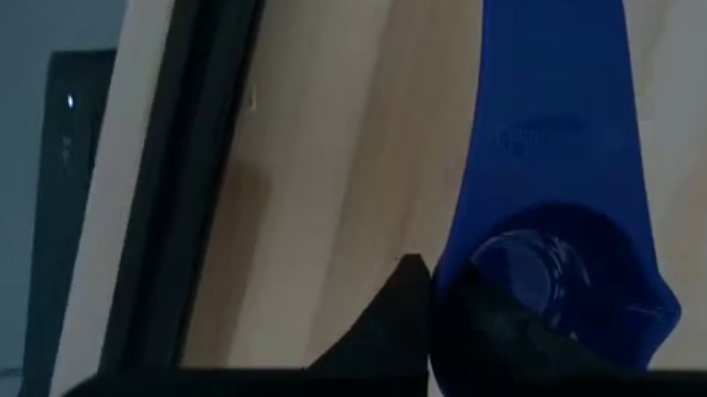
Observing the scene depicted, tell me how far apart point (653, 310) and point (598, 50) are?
2.33 inches

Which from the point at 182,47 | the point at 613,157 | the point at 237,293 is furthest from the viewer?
the point at 237,293

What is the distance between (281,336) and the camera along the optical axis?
173 mm

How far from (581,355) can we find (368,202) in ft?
0.356

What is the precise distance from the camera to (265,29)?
0.511 ft

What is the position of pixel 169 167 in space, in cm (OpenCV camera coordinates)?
(-5.8, -1.0, 15.6)

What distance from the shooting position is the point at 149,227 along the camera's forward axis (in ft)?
0.511

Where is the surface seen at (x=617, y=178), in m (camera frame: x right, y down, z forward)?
(0.056, -0.004, 0.095)

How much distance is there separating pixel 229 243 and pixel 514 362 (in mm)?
126

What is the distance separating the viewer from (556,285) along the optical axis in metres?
0.111

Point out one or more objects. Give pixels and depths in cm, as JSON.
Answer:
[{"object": "cup", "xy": [557, 167], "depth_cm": 9.4}, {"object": "dark edge rail", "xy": [194, 153], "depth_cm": 15.6}]

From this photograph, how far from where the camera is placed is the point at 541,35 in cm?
9.2

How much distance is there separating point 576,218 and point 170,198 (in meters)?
0.123

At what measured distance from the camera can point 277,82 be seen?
158mm

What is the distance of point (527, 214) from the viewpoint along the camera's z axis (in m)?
0.098

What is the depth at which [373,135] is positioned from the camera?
6.31 inches

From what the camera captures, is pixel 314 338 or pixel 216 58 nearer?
pixel 216 58

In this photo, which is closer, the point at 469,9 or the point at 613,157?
the point at 613,157
